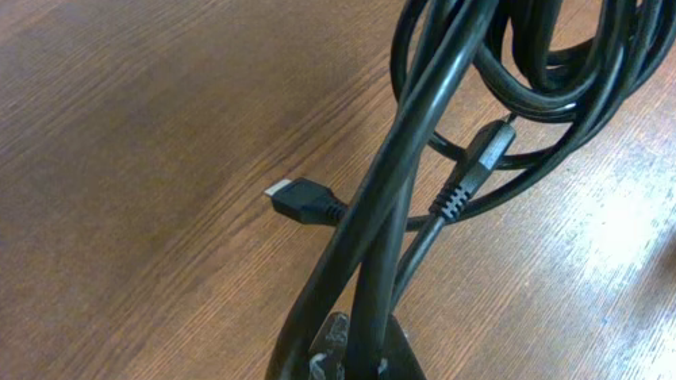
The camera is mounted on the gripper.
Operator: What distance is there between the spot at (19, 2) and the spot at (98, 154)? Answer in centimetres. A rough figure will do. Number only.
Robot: 18
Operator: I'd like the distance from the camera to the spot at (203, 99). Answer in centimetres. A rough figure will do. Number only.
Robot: 36
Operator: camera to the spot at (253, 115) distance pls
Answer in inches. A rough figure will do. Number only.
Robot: 14
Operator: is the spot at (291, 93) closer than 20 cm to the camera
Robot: No
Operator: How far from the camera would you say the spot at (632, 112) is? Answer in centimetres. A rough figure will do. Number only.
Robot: 36
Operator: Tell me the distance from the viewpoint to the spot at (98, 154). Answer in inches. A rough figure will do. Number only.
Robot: 14
